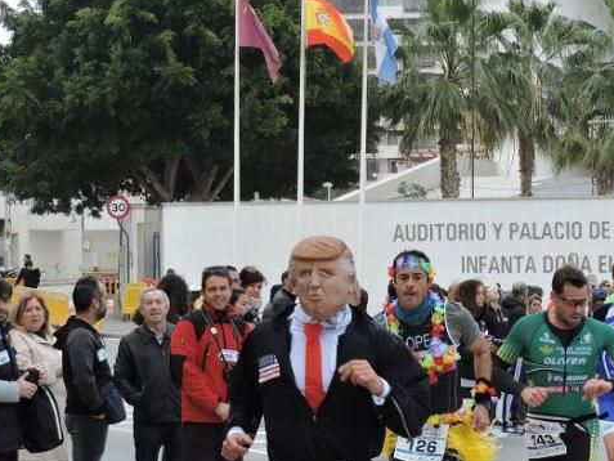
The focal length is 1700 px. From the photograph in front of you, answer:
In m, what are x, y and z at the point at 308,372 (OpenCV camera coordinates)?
(0.00, 0.52, 6.20)

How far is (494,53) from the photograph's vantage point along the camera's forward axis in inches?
1824

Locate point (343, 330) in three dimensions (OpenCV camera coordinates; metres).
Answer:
(0.13, 0.37, 6.26)

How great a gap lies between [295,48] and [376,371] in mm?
45918

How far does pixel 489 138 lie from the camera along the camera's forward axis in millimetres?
46409

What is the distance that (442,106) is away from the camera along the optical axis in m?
45.2

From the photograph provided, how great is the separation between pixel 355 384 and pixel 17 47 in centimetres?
4752

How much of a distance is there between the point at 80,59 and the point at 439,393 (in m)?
40.9

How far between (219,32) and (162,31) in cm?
179

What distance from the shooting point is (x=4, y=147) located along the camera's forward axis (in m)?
52.0

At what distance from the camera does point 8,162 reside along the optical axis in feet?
168

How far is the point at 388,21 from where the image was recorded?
43742mm

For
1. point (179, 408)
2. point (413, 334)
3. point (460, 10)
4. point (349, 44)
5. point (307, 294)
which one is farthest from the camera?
point (460, 10)

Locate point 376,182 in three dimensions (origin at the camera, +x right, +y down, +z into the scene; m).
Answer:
(2.79, -1.93, 68.40)

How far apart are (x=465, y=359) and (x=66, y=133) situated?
38865 mm

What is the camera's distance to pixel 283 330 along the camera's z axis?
250 inches

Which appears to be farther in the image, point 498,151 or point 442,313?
point 498,151

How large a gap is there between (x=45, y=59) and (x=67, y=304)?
39.8ft

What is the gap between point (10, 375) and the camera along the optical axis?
10391 mm

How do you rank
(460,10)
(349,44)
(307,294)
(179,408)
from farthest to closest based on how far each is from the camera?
(460,10)
(349,44)
(179,408)
(307,294)

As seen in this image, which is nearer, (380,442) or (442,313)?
(380,442)

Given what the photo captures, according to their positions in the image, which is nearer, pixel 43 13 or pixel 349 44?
pixel 349 44

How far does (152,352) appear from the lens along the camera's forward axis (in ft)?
41.1
